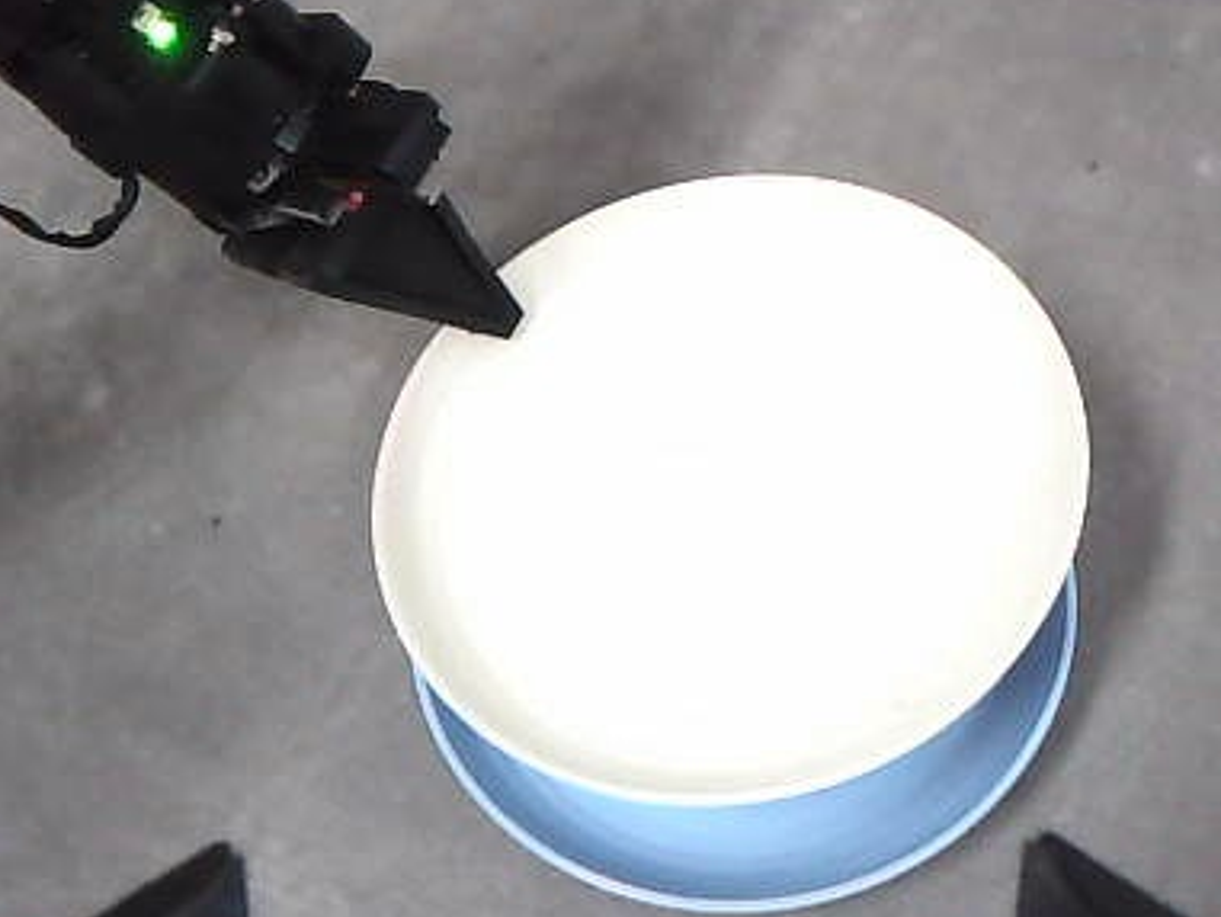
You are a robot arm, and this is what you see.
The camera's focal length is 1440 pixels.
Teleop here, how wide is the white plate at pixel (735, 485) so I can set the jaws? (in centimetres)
20.2
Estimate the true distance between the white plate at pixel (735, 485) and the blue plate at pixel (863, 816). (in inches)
4.1
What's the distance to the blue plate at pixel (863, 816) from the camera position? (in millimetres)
409
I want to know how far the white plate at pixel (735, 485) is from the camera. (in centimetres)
43.5
